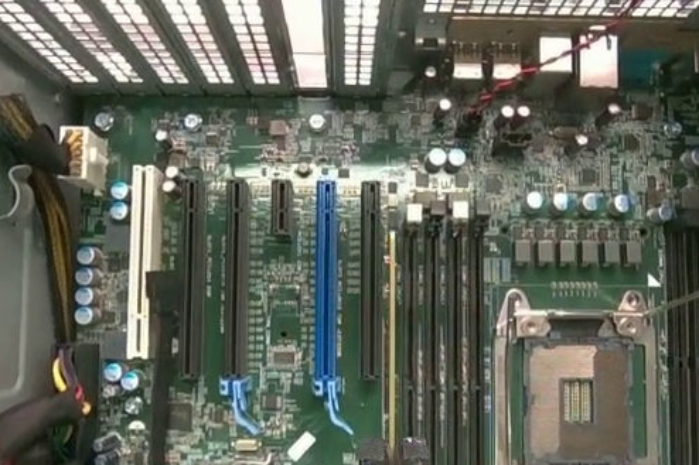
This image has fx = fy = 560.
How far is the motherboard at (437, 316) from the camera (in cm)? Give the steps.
Physical size ≈ 27.9 cm
Edge pixels: (78, 325), (684, 310)
Apparent size = √((684 − 78)² + (325 − 310)²) = 606 px
Depth = focal length × physical size / apparent size = 560 × 27.9 / 606 = 25.8 cm
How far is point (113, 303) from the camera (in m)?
0.255
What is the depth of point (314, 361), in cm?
25.0
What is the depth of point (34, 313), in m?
0.235
